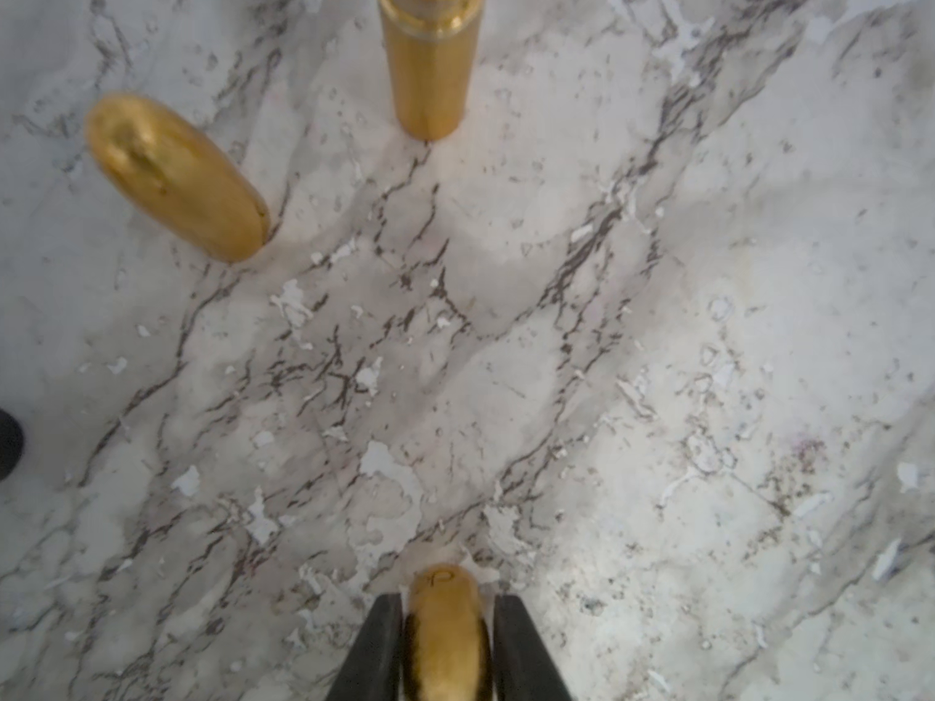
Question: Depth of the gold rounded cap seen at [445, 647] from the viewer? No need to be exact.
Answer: Around 80 mm.

